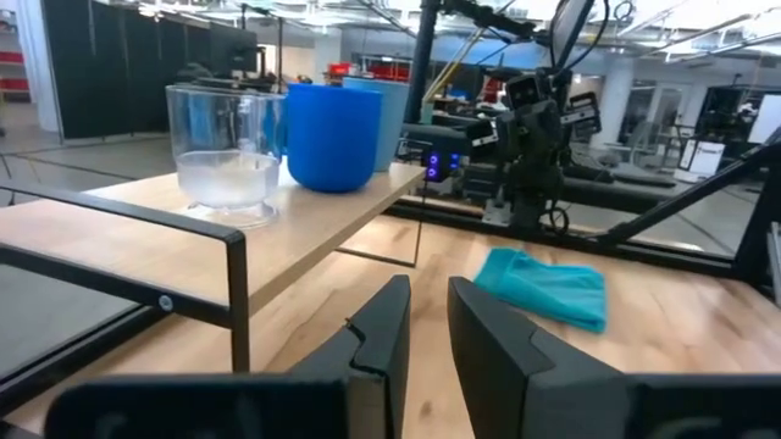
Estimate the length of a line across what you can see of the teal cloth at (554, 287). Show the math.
Real size ≈ 18.8 cm
Edges: (483, 266), (604, 303)
Size in the image = √((604 - 483)² + (303 - 266)²) = 127 px
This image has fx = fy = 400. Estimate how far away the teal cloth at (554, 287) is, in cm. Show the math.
Depth = focal length · real size / size in the image = 400 · 18.8 / 127 = 59.2 cm
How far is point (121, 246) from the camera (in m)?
0.217
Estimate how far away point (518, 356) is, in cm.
6.3
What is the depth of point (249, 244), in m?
0.243
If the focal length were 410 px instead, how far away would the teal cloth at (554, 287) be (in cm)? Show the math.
Depth = focal length · real size / size in the image = 410 · 18.8 / 127 = 60.7 cm
